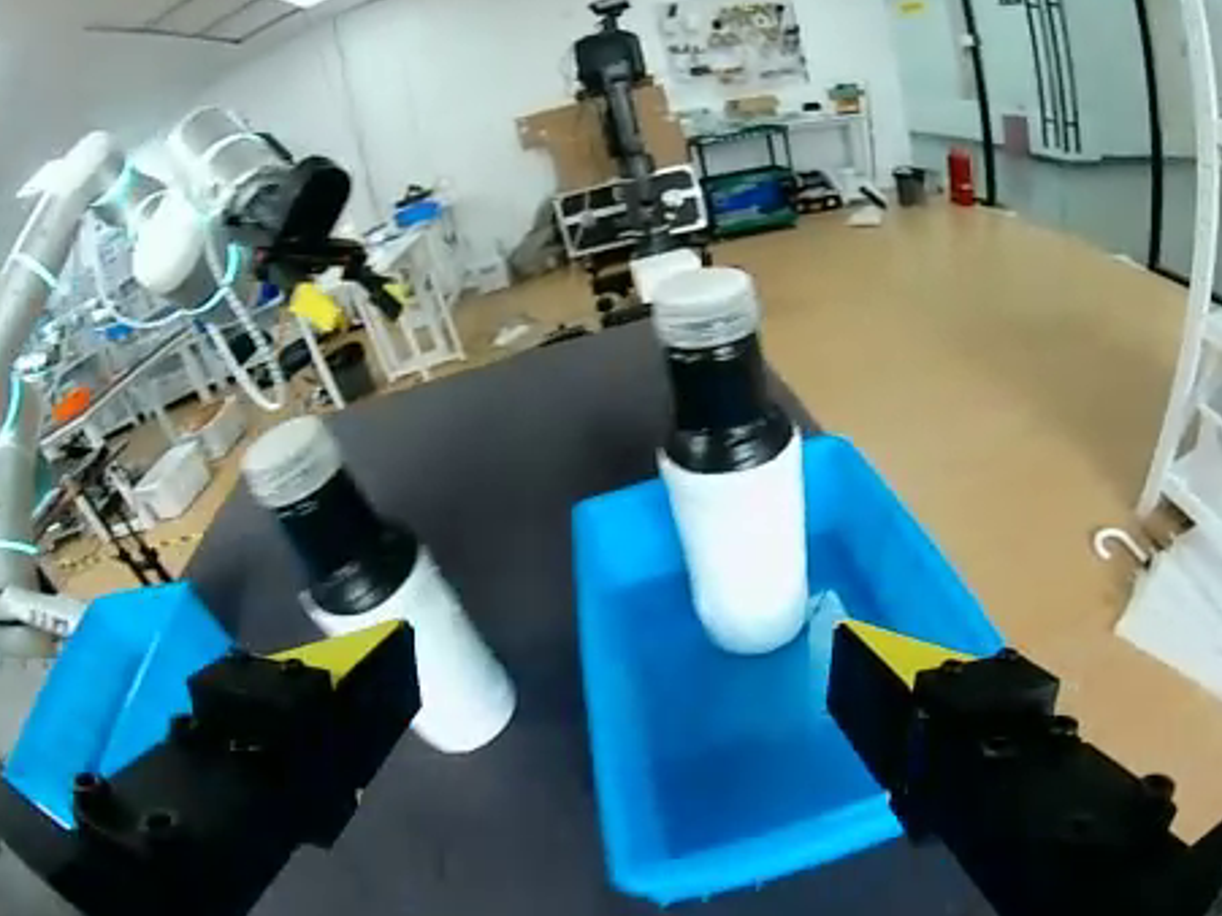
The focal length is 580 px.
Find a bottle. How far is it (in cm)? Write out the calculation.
Position in the image: (730, 453)
Edge pixels: (659, 465), (800, 457)
Size in pixels = √((800 - 659)² + (465 - 457)²) = 141 px
Real size ≈ 6.1 cm
Distance from the camera = focal length · real size / size in pixels = 580 · 6.1 / 141 = 25.1 cm
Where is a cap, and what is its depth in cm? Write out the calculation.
Position in the image: (700, 310)
Edge pixels: (654, 308), (757, 308)
Size in pixels = 757 - 654 = 103 px
Real size ≈ 3.9 cm
Distance from the camera = focal length · real size / size in pixels = 580 · 3.9 / 103 = 22.0 cm
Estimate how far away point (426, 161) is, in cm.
367.1
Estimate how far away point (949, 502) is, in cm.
137.5
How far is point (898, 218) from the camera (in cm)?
347.7
